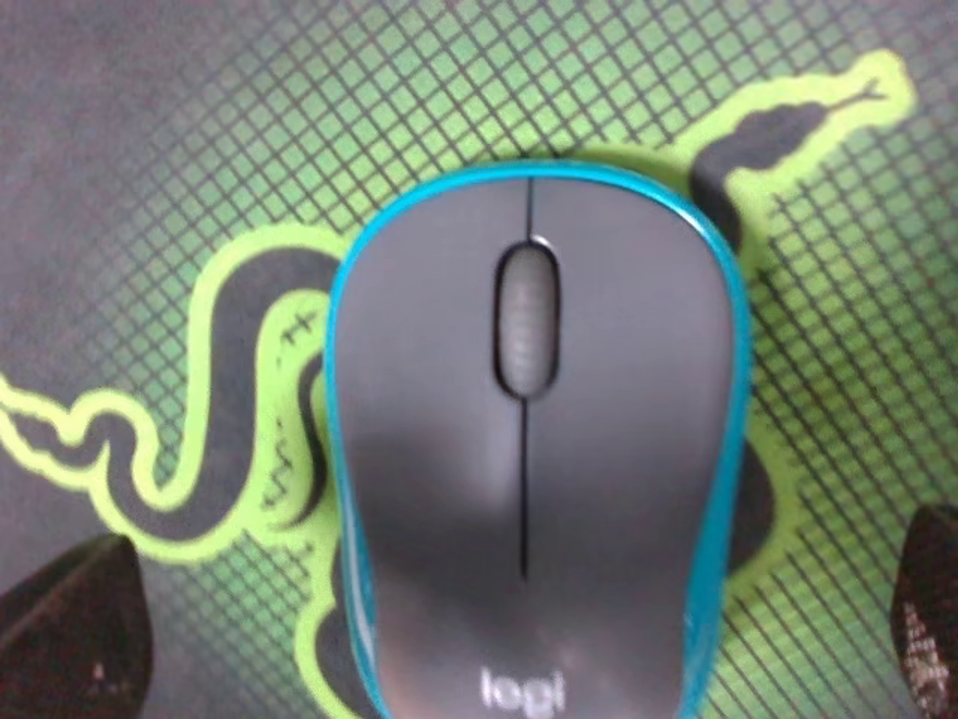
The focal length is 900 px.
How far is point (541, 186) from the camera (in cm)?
11.9
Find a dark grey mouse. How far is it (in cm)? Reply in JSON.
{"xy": [532, 451], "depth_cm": 11.4}
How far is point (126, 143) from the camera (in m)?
0.14
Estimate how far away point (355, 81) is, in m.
0.13
